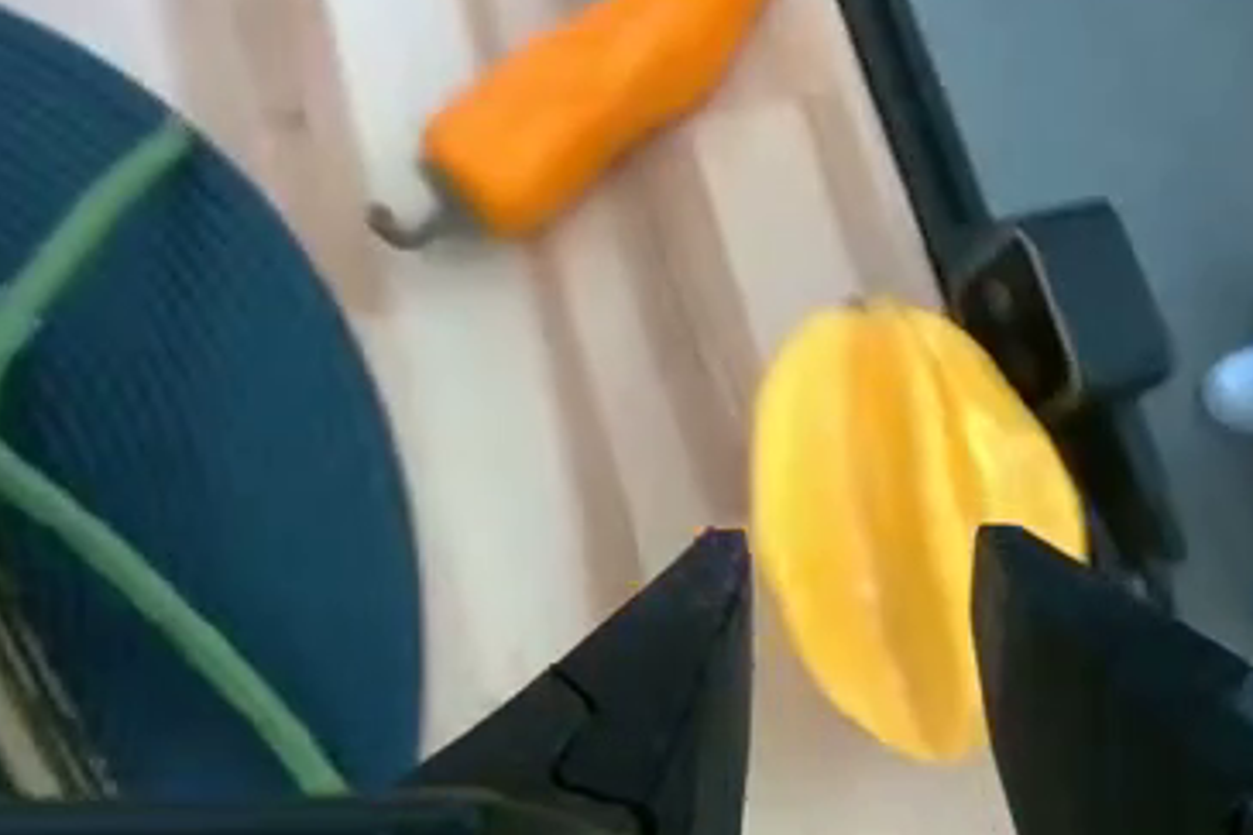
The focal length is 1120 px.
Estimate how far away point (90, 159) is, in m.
0.28
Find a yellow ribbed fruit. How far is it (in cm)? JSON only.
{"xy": [904, 458], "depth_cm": 23.6}
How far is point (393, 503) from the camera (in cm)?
26.9
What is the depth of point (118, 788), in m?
0.24
